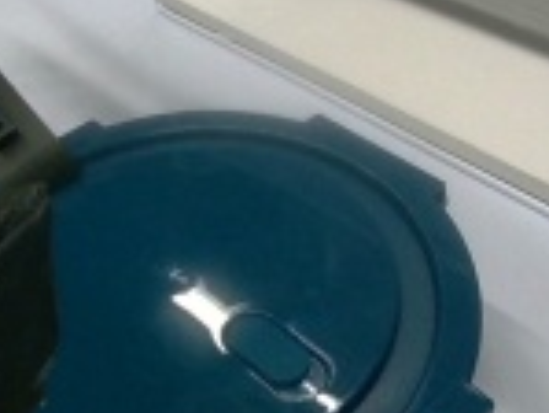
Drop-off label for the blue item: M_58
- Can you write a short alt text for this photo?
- A shiny blue round lid with tabs around its edge sits on a pale surface, seen close up.
- I want the one farther from the camera, the lid at (245, 322) or point (197, 186).
- Point (197, 186), by depth.
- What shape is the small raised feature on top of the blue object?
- A rounded oval
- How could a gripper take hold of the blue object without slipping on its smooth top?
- Grip it by the tabs or rim at its outer edge rather than the shiny flat top.
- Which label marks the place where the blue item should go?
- The blue item should go to the place labelled M_58.
